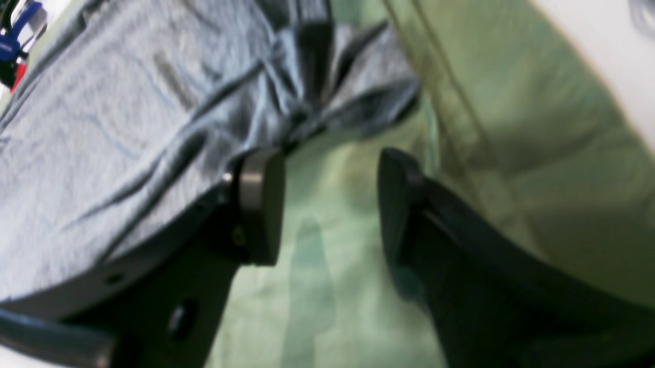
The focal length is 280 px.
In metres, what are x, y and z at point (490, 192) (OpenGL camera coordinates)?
(0.066, -0.003, -0.113)

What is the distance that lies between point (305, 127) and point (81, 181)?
0.244 m

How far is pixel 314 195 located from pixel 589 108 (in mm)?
122

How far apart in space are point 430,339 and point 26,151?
0.474m

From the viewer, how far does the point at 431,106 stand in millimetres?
131

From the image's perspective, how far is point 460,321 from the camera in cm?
6.8

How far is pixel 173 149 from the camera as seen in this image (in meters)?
0.205

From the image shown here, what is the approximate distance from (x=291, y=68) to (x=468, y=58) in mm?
93

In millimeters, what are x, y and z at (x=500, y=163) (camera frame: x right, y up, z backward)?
(70, 9, -114)

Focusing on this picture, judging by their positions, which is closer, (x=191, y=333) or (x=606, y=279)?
(x=191, y=333)

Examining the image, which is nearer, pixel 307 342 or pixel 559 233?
pixel 559 233

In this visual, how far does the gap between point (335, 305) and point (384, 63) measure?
0.399ft

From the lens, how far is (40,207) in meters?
0.286

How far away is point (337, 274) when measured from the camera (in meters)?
0.138

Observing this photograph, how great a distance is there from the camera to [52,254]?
25.5 centimetres

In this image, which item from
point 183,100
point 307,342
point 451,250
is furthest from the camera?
point 183,100

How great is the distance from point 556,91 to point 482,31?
43 millimetres

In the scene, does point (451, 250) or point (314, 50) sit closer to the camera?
point (451, 250)

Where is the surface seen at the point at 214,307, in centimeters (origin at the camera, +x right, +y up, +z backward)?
(-3.2, -3.5, -7.9)

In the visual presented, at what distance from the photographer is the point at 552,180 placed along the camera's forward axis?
0.107 m

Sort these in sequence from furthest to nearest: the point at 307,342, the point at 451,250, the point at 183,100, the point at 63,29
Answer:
1. the point at 63,29
2. the point at 183,100
3. the point at 307,342
4. the point at 451,250

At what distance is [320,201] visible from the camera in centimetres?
15.0

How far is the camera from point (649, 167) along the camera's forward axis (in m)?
0.097
